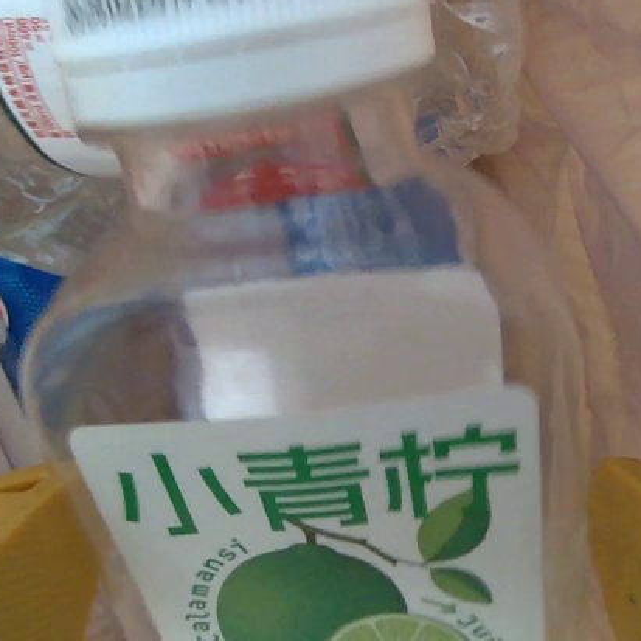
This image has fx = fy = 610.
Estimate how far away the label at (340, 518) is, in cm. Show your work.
Actual size ≈ 4.9 cm
Edge pixels: (108, 525), (541, 513)
Size in pixels = sqrt((541 - 108)^2 + (525 - 513)^2) = 433 px
Depth = focal length * actual size / size in pixels = 610 * 4.9 / 433 = 6.9 cm
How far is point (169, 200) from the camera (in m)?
0.069
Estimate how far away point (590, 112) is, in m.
0.219
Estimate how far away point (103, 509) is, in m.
0.069
